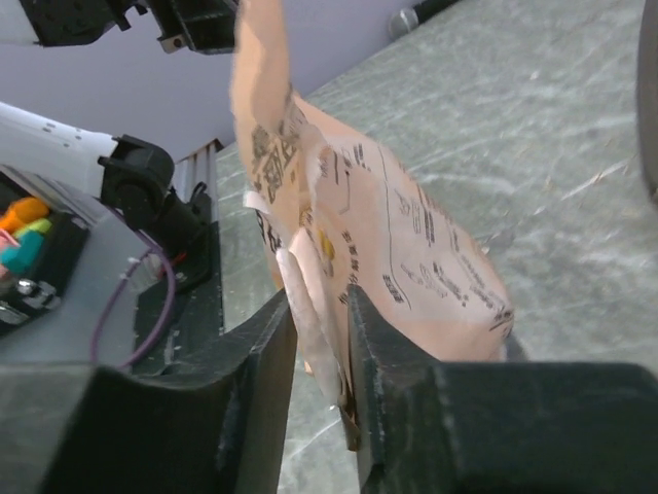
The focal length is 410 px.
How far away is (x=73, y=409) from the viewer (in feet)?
0.10

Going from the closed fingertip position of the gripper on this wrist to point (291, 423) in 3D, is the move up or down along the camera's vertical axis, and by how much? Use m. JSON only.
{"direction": "down", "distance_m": 0.119}

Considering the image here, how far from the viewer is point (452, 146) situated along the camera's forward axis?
44.4cm

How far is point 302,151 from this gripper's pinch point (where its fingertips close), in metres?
0.07

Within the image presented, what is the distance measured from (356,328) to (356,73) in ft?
2.23

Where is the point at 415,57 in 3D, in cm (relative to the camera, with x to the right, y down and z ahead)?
(12.5, -29.7, 63.6)

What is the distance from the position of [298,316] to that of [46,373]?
0.10 metres

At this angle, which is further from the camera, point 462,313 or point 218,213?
point 218,213

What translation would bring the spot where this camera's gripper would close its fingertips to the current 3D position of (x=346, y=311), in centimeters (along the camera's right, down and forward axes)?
(0.9, 0.6, 0.2)

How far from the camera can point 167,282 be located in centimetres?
51.7

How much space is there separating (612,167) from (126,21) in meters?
0.43

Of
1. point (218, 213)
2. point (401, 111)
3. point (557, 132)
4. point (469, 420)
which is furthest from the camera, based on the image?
point (218, 213)

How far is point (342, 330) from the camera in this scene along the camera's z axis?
0.14 meters

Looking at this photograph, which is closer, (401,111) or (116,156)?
(116,156)

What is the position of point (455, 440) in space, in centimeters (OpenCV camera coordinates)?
(0.9, 1.5, 3.0)

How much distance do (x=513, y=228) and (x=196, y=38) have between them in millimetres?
287

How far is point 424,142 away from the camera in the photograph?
18.73 inches

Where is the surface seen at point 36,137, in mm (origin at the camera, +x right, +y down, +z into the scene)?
(-320, -115, 427)

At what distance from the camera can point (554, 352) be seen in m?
0.26

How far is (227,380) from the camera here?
65 millimetres

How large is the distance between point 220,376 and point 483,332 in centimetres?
15.8

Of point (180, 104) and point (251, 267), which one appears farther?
point (180, 104)

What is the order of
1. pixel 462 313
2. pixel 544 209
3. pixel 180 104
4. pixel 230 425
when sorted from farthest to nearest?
pixel 180 104 > pixel 544 209 > pixel 462 313 > pixel 230 425

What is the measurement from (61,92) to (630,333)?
0.83 meters

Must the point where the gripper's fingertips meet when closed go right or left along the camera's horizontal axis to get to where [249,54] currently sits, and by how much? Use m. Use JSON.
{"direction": "left", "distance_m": 0.026}

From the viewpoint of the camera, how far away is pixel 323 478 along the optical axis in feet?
0.89

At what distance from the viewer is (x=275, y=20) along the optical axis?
0.14m
